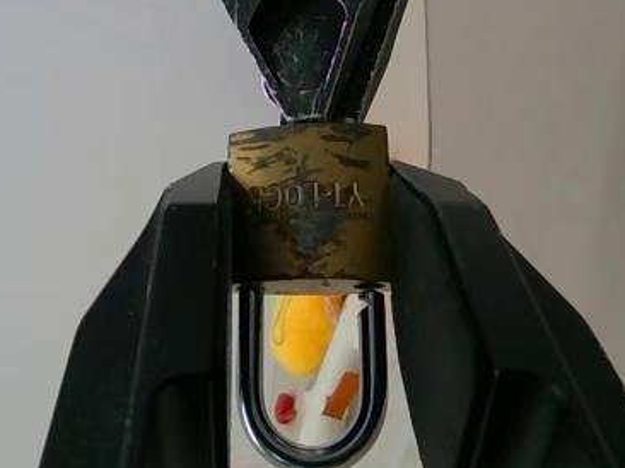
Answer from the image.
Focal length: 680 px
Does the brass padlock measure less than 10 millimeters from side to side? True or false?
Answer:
False.
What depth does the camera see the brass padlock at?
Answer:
~90 millimeters.
